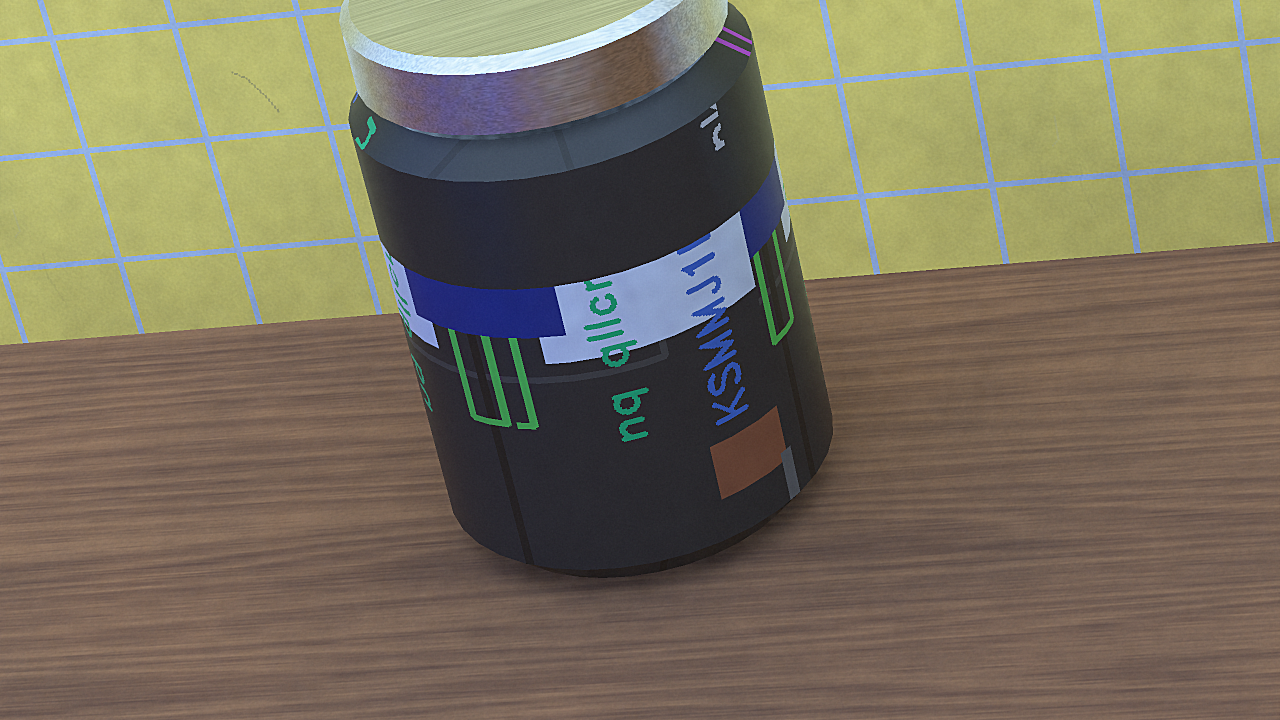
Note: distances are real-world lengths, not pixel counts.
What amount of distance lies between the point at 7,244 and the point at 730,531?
0.323 meters

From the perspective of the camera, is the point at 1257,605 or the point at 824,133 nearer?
the point at 1257,605

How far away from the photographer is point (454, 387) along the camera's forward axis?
71.3 centimetres

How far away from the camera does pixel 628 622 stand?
71.6cm

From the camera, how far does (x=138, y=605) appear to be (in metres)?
0.751

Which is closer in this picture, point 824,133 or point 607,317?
point 607,317

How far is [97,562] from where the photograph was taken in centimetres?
76.6

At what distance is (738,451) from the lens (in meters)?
0.715

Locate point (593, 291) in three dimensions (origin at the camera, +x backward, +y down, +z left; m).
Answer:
(-0.692, -0.011, 0.008)

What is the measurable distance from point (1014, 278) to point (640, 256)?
11.7 cm

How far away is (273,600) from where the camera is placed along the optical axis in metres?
0.744

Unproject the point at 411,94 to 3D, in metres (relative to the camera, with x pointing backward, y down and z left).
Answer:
(-0.684, -0.042, 0.036)

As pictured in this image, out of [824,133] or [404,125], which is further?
[824,133]

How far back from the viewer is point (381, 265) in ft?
3.211

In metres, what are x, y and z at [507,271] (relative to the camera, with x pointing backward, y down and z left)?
(-0.691, -0.014, 0.021)

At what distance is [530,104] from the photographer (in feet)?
2.222

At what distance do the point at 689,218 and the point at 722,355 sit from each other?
1.05 inches

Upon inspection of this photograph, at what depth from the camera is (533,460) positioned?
2.335ft

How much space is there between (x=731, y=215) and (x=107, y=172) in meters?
0.311

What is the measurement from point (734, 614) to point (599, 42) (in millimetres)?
102

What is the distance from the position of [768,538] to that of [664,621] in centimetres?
2.7
